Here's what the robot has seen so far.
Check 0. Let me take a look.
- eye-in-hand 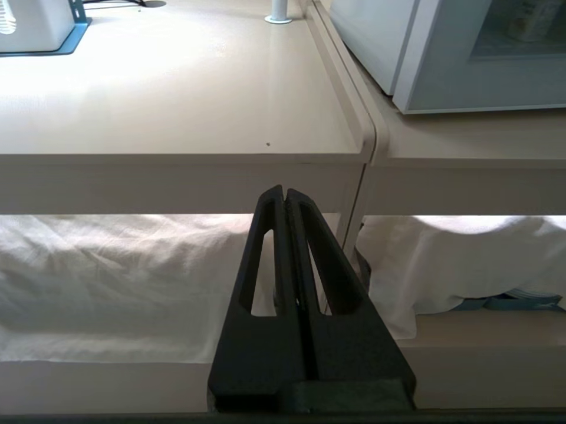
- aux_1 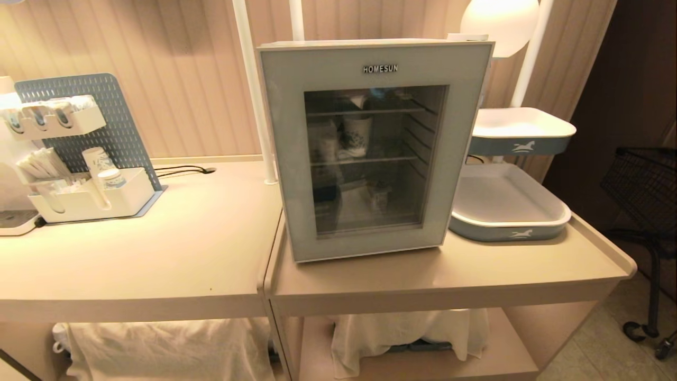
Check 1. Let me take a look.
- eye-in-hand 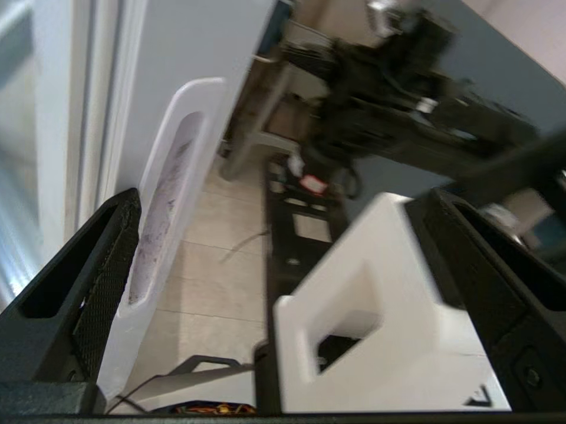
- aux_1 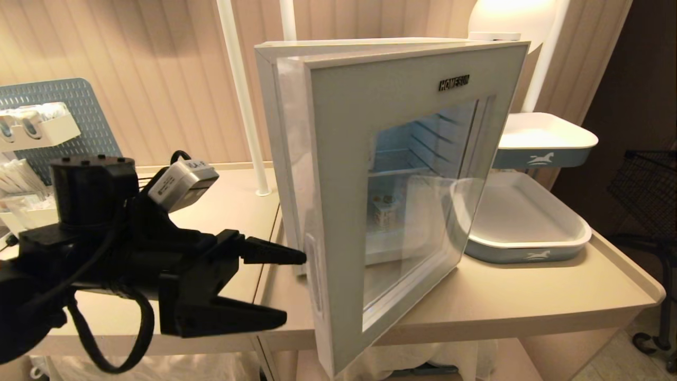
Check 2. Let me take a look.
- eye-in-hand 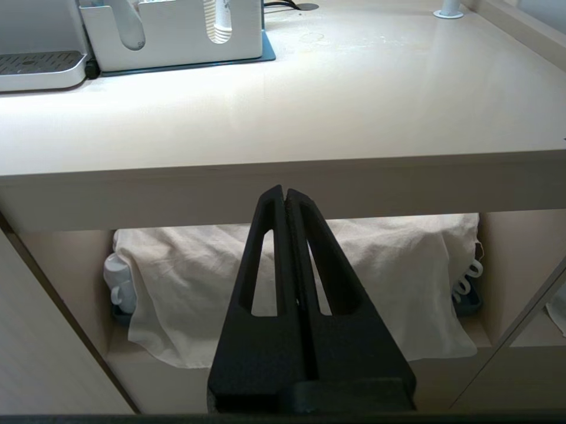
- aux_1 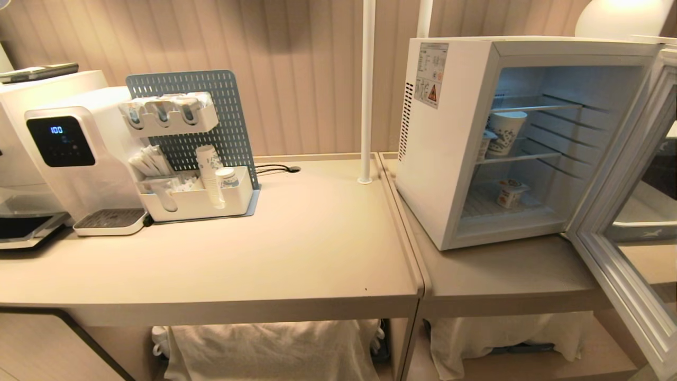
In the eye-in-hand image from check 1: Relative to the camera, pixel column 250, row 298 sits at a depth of 1822 millimetres.
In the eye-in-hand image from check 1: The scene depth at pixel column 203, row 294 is 1712 millimetres.
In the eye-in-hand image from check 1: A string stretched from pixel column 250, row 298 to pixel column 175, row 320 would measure 396 millimetres.
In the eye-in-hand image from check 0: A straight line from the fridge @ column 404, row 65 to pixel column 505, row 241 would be 458 millimetres long.
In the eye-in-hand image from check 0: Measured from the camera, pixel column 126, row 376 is 823 millimetres away.
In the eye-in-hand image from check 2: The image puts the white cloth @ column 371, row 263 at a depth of 751 millimetres.
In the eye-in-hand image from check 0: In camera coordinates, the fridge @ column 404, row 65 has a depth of 496 millimetres.
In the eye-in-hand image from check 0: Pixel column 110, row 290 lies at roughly 734 millimetres from the camera.
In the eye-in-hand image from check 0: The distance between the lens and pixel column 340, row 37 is 669 millimetres.
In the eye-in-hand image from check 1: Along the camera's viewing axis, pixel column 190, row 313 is 1613 millimetres out.
